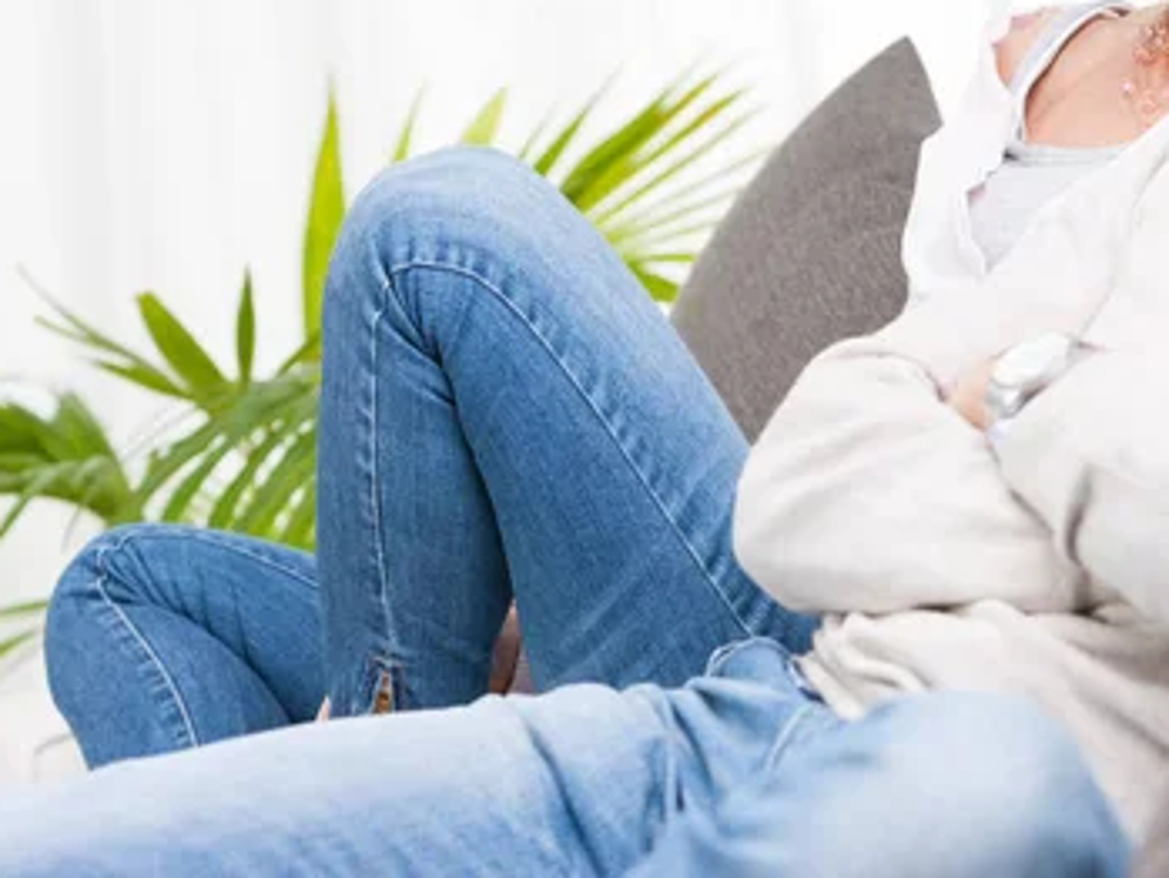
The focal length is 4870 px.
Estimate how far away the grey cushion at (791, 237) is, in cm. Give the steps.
Edge pixels: (693, 355), (938, 109)
Actual size ~ 19.8 cm
Size in pixels = sqrt((938 - 693)**2 + (355 - 109)**2) = 347 px
Depth = focal length * actual size / size in pixels = 4870 * 19.8 / 347 = 277.9 cm
